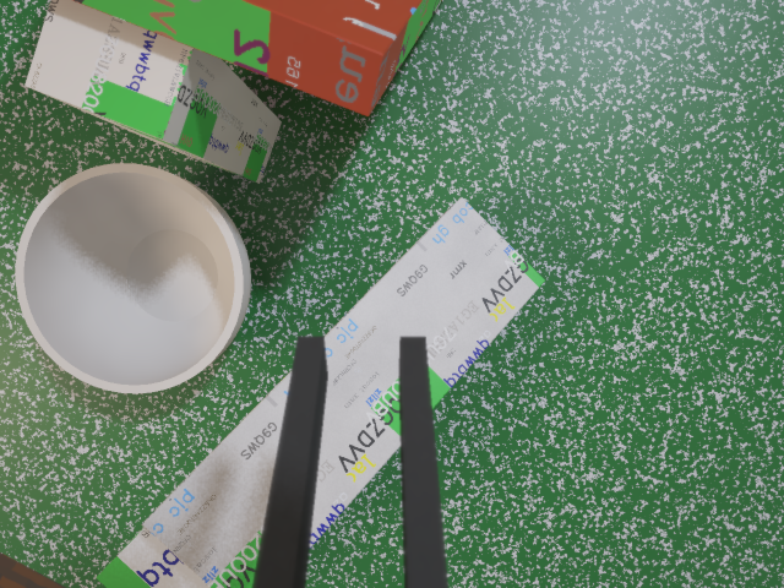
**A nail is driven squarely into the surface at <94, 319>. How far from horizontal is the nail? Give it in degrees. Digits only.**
36

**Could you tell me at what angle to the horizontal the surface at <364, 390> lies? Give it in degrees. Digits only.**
17

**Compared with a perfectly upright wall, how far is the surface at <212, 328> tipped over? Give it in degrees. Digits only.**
44

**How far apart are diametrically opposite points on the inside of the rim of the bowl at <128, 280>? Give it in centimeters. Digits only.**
9.9

